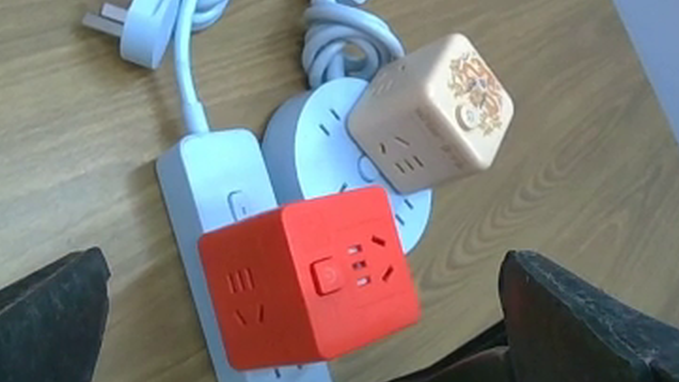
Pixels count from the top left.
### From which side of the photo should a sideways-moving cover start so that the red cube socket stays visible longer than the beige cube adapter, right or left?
Right.

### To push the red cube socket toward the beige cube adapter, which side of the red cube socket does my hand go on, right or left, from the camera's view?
Left.

